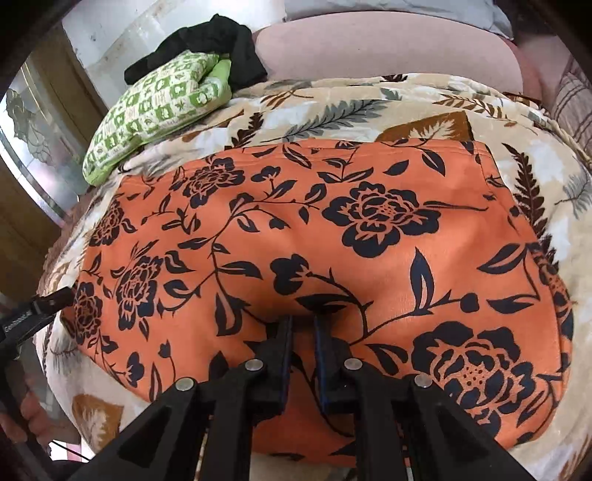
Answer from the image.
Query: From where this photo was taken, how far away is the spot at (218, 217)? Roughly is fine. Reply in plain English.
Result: Its depth is about 7 inches.
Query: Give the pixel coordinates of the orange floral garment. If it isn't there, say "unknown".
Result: (315, 237)
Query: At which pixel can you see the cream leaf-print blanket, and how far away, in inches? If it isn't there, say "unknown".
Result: (333, 100), 12 inches
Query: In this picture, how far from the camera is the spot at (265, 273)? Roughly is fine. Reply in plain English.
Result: 5 inches, roughly.
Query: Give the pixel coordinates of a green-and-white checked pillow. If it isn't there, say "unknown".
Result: (148, 111)
